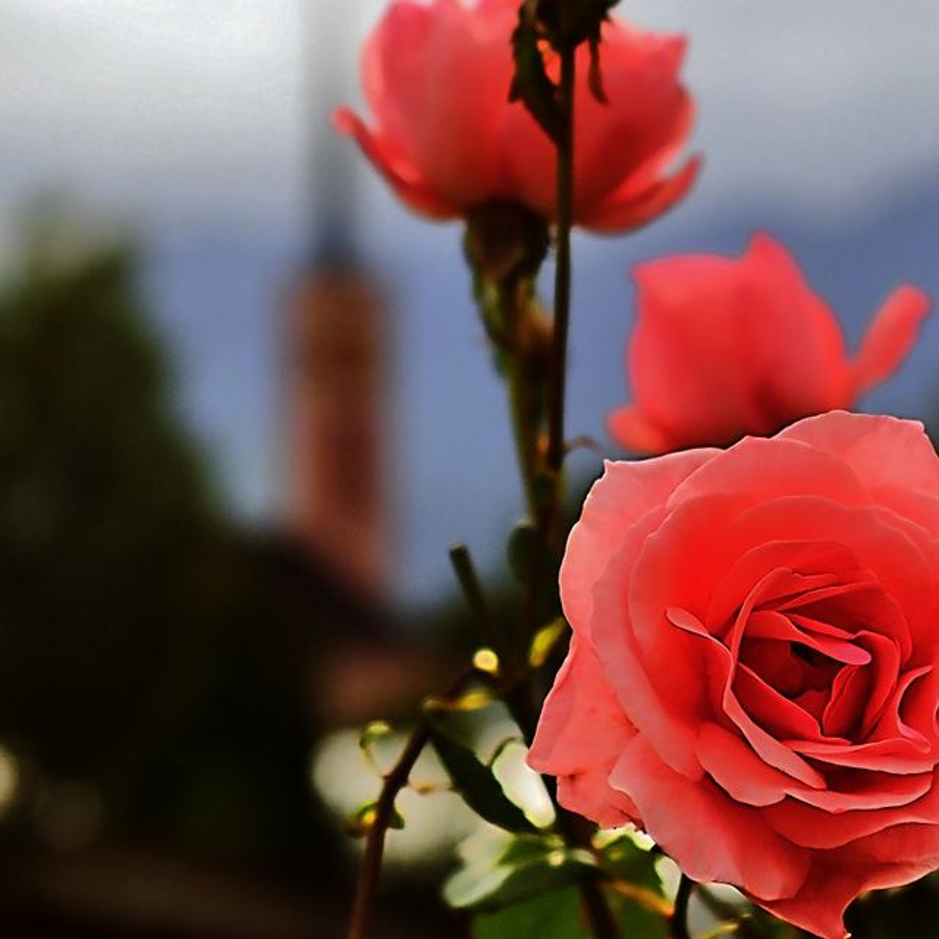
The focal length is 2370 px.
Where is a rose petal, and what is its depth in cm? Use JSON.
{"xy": [709, 817], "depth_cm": 47.1}
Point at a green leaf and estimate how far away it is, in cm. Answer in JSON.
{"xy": [518, 873], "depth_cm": 58.6}
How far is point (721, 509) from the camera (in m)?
0.48
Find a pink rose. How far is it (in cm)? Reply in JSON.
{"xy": [746, 349], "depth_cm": 68.7}
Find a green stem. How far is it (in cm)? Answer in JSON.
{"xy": [562, 270], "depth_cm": 56.8}
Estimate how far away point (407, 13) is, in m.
0.67
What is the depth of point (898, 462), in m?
0.49
